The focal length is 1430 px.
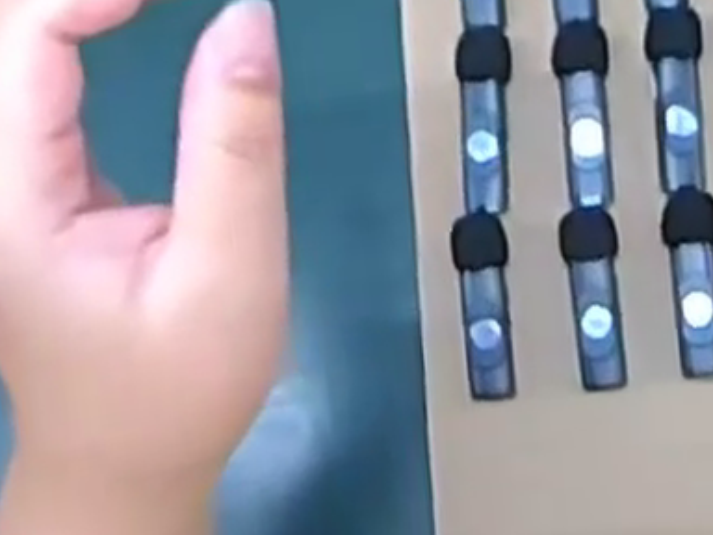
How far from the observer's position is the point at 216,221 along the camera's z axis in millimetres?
278

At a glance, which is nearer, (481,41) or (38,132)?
(38,132)

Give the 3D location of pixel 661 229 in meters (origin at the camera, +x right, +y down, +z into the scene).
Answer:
(0.105, -0.013, 0.488)

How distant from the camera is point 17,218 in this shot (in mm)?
270

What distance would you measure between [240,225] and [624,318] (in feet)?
0.78

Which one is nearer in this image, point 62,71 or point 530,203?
point 62,71

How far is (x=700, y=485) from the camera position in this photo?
1.590 feet

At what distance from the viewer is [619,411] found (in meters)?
0.49

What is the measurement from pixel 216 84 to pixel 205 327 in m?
0.05

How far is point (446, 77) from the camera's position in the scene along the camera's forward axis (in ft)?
1.66

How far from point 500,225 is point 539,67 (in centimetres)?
5.8

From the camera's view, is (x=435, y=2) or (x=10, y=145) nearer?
(x=10, y=145)

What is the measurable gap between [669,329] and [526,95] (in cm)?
9.7

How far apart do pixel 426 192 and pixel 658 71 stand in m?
0.09

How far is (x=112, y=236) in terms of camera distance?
0.925ft

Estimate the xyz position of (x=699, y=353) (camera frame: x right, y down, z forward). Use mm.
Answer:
(117, 29, 481)

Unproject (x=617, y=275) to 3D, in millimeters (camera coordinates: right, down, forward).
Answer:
(90, 3, 489)

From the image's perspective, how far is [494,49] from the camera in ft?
1.66

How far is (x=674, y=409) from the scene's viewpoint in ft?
1.59

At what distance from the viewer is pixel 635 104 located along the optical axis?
0.49 metres
